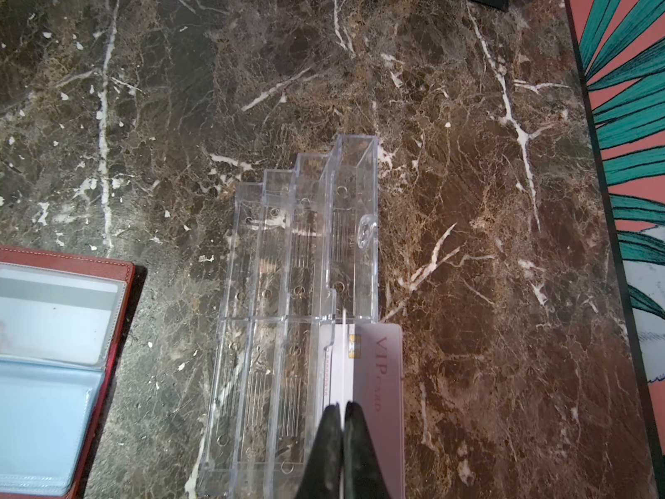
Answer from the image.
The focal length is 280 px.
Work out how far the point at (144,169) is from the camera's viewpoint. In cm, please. 25.3 cm
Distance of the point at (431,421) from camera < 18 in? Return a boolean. True
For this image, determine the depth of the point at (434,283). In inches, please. 9.8 in
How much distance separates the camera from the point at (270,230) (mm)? 249 mm
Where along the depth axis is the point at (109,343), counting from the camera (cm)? 20.6 cm
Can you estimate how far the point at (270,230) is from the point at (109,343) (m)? 0.141 m
